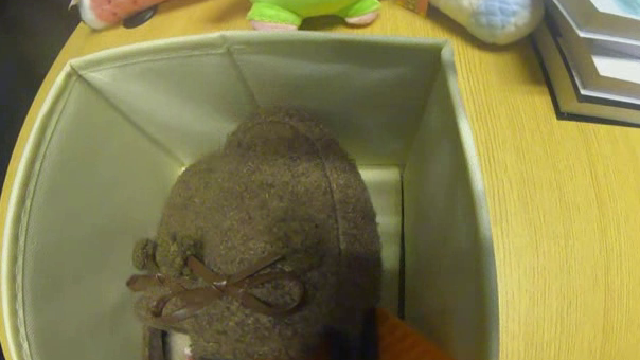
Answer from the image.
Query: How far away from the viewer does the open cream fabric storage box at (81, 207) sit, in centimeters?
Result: 16.9
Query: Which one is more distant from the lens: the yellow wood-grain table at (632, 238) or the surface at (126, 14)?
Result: surface at (126, 14)
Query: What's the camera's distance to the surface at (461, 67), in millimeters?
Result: 314
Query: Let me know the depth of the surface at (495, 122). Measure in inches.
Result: 11.4
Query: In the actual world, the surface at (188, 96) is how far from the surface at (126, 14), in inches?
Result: 13.6
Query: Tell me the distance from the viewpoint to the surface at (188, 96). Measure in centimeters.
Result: 18.4
